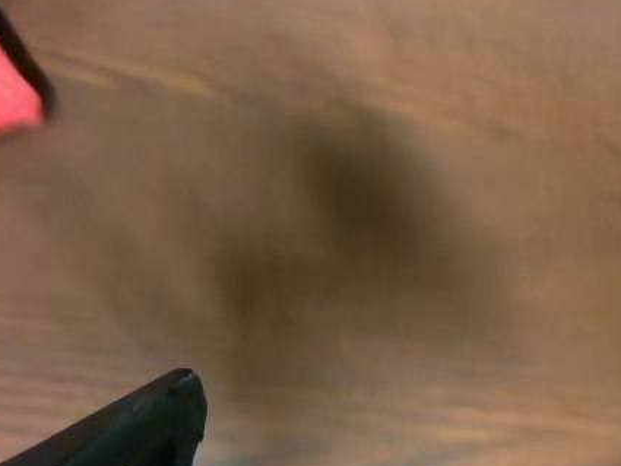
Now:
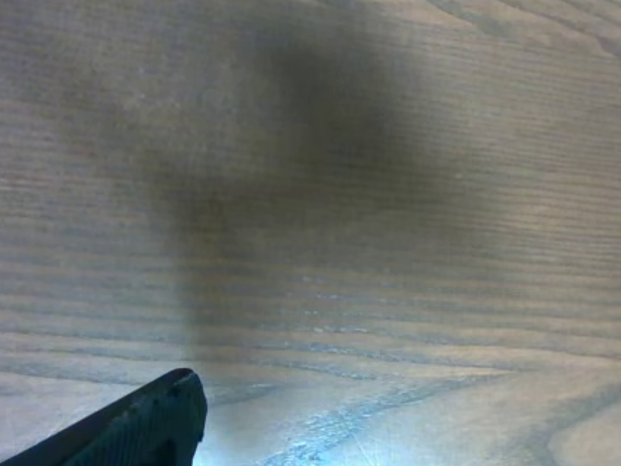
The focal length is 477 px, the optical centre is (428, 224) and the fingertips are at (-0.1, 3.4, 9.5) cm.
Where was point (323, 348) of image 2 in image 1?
[358, 412]
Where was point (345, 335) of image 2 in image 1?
[378, 398]
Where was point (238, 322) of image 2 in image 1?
[286, 386]
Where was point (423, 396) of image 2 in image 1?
[449, 457]
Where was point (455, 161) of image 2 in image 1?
[470, 245]
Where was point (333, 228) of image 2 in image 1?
[368, 304]
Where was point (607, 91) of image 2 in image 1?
[605, 182]
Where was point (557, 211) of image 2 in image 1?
[565, 288]
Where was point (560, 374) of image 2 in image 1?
[577, 440]
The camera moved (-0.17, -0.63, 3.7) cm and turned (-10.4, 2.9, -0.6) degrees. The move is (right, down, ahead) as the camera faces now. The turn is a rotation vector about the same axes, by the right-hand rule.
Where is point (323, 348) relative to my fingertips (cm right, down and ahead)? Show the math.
In image 1: (358, 412)
Lens distortion: small
Without the rotation = (358, 412) rotated by (10.4, -2.9, 0.6) degrees = (336, 318)
Disparity in y = 318 - 348 = -30 px
Pixels from centre = 318 - 224 = 94 px
Depth = (focal length * move down - pixels from centre * move ahead) / disparity = (477 * (-0.63) - 94 * 3.7) / (-30) = (-300.51 - 347.8) / (-30) = -648.31 / (-30) = 21.6 cm
Right of the camera = (x - centre x) * depth / focal length = (323 - 428) * 21.6 / 477 = -4.8 cm
Down from the camera = (y - centre y) * depth / focal length = (348 - 224) * 21.6 / 477 = 5.6 cm
From the fingertips = (right, down, depth) - fingertips = (-4.8, 5.6, 21.6) - (-0.1, 3.4, 9.5) = (-4.7, 2.2, 12.1) cm
Between the fingers? no
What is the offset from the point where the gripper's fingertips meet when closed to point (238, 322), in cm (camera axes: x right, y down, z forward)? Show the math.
In image 1: (286, 386)
Lens distortion: small
Without the rotation = (286, 386) rotated by (10.4, -2.9, 0.6) degrees = (265, 294)
Disparity in y = 294 - 322 = -28 px
Pixels from centre = 294 - 224 = 70 px
Depth = (focal length * move down - pixels from centre * move ahead) / disparity = (477 * (-0.63) - 70 * 3.7) / (-28) = (-300.51 - 259) / (-28) = -559.51 / (-28) = 20.0 cm
Right of the camera = (x - centre x) * depth / focal length = (238 - 428) * 20.0 / 477 = -8.0 cm
Down from the camera = (y - centre y) * depth / focal length = (322 - 224) * 20.0 / 477 = 4.1 cm
From the fingertips = (right, down, depth) - fingertips = (-8.0, 4.1, 20.0) - (-0.1, 3.4, 9.5) = (-7.9, 0.7, 10.5) cm
Between the fingers? no
